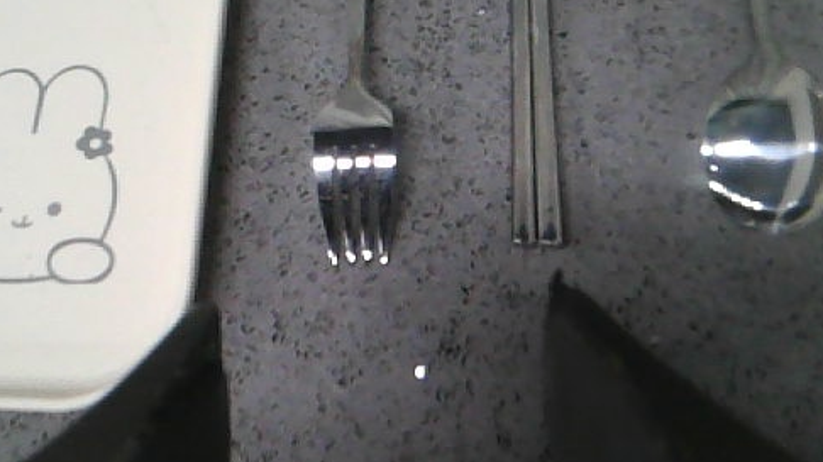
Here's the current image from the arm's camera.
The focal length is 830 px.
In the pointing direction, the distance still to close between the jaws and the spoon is 12cm.
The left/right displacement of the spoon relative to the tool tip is 11cm to the right.
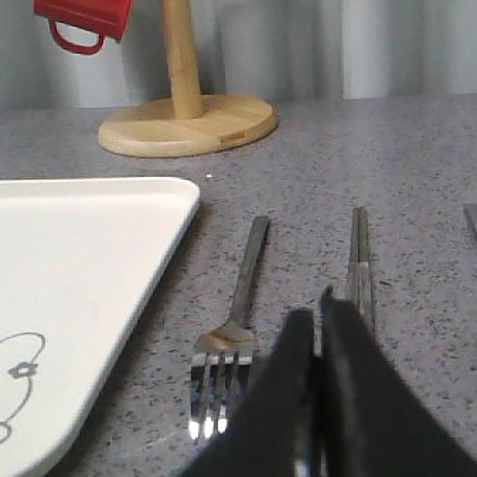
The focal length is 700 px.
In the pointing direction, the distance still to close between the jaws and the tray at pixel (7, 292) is 21cm.
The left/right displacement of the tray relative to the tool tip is 16cm to the left.
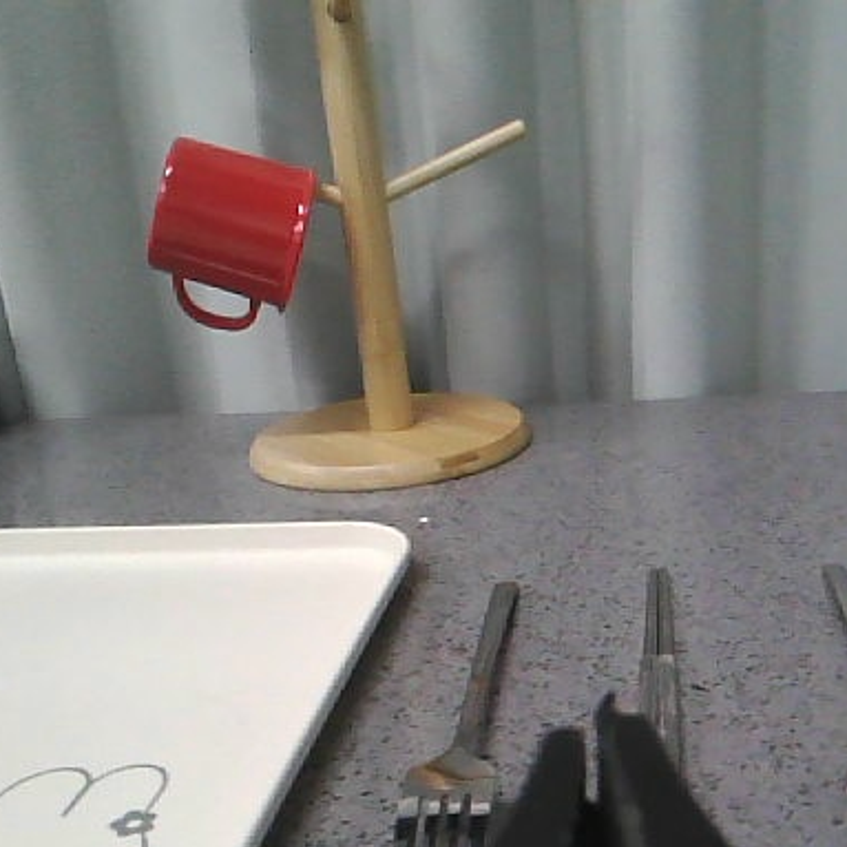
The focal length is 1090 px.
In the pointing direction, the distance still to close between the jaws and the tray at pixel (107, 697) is 21cm.
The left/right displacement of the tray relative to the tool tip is 16cm to the left.
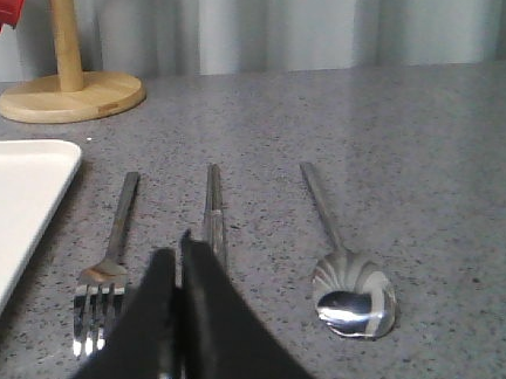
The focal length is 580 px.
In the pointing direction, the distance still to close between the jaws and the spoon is 12cm.
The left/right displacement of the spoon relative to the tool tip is 8cm to the right.
